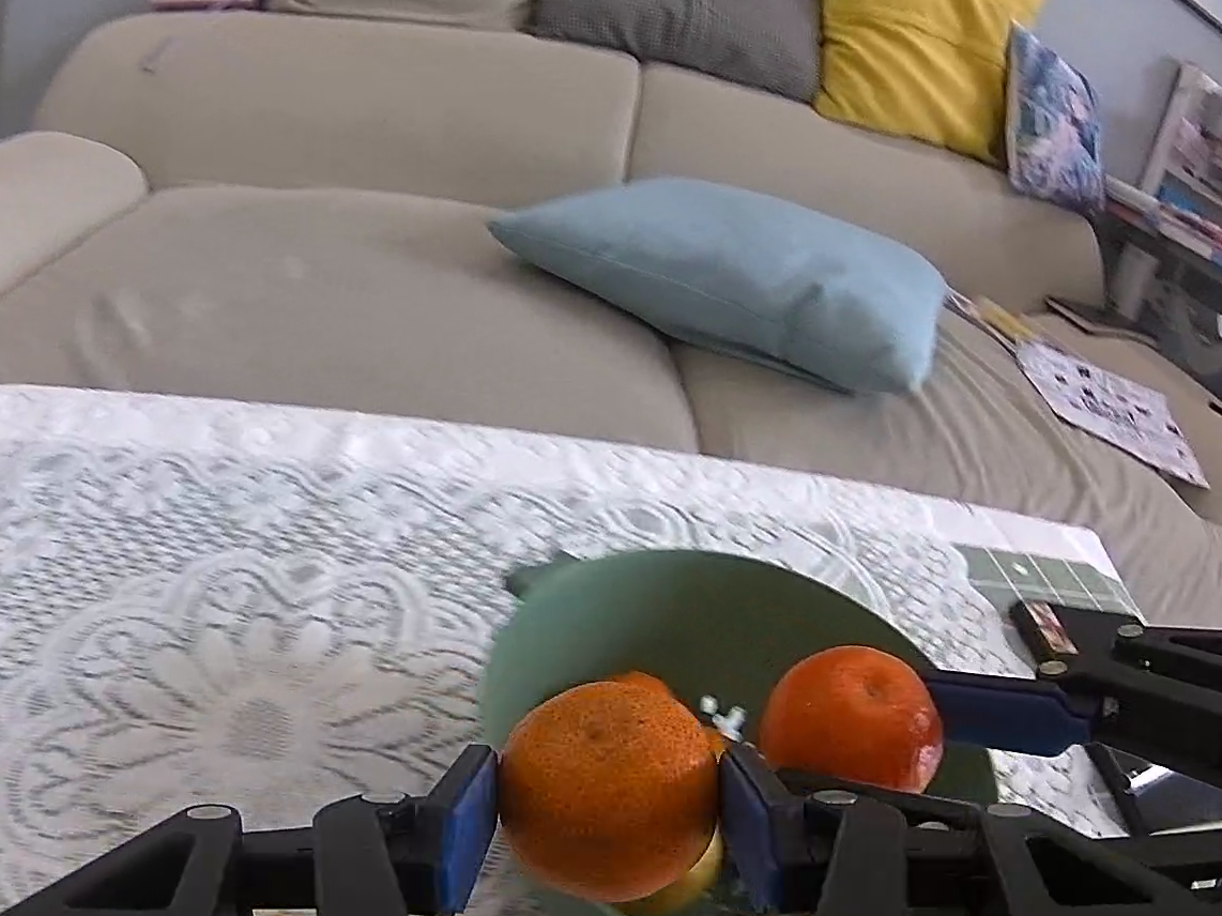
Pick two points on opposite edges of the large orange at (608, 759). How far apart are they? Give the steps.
True size ≈ 4.2 cm
Endpoints: (608, 682), (608, 902)
Size in the image = 902 - 682 = 220 px
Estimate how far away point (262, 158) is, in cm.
100.7
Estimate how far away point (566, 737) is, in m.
0.143
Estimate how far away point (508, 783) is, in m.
0.142
